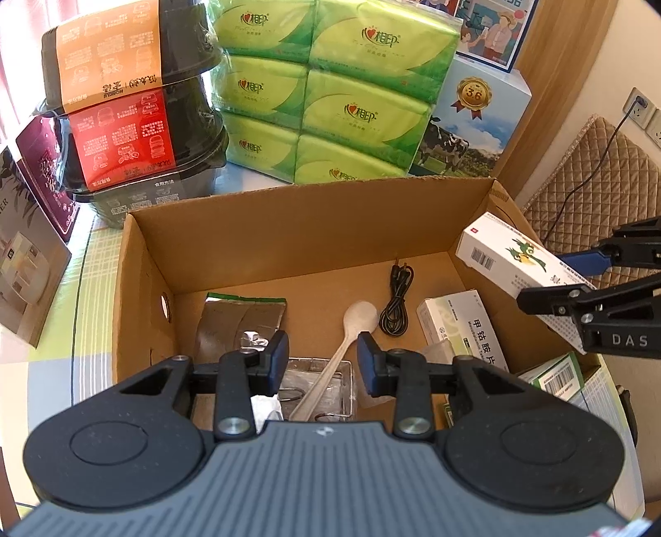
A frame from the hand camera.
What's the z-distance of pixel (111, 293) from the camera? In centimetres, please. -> Estimated at 28.3 centimetres.
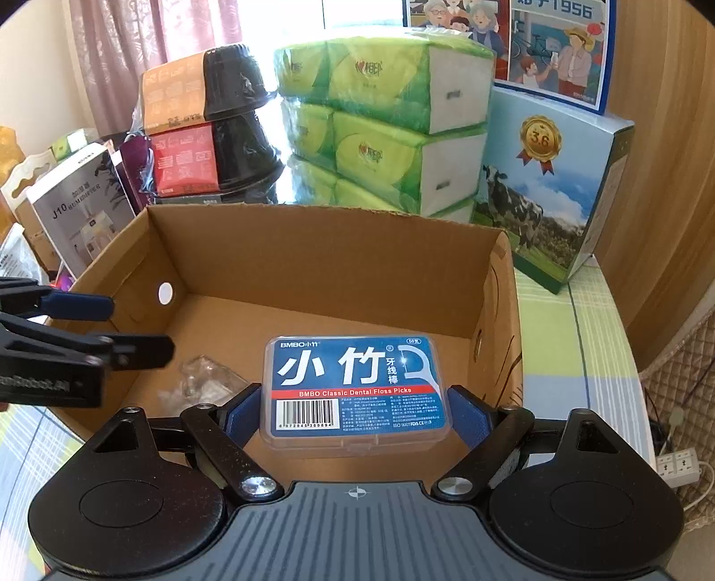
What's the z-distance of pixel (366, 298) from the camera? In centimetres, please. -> Estimated at 30.2 centimetres.
